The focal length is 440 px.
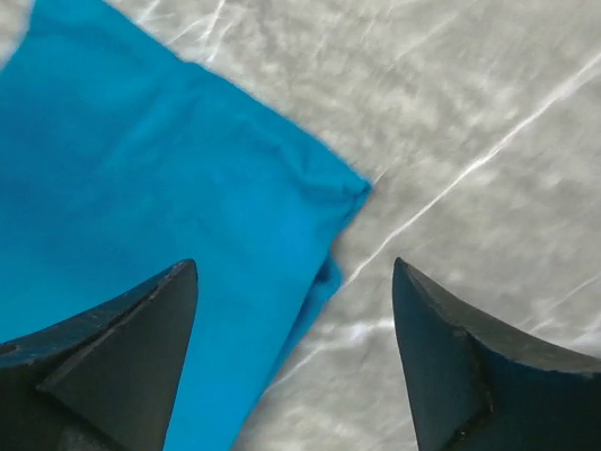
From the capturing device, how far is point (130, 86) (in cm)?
25.1

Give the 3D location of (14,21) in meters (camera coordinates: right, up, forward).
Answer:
(-0.172, 0.122, 0.264)

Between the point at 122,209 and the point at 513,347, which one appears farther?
the point at 122,209

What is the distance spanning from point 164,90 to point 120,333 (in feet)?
0.620

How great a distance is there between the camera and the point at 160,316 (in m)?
0.114

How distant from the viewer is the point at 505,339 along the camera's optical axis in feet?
0.267

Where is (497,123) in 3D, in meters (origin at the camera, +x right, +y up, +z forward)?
(0.114, 0.059, 0.252)

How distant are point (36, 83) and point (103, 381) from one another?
238 mm

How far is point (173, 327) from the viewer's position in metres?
0.125

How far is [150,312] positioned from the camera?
0.108 metres

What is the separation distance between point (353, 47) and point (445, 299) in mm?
190

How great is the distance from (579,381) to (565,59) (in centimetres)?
26.1

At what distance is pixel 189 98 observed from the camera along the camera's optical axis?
0.816ft

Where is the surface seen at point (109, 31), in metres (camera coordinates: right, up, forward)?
(-0.110, 0.113, 0.255)

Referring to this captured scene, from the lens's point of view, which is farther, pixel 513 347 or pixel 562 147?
pixel 562 147

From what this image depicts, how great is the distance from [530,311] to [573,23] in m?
0.168

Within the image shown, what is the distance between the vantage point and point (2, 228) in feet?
0.870

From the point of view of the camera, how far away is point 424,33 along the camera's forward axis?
0.251 metres

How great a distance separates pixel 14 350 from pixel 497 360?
0.265 ft

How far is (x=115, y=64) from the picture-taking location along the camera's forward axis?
0.253 metres

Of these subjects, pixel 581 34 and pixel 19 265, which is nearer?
pixel 581 34
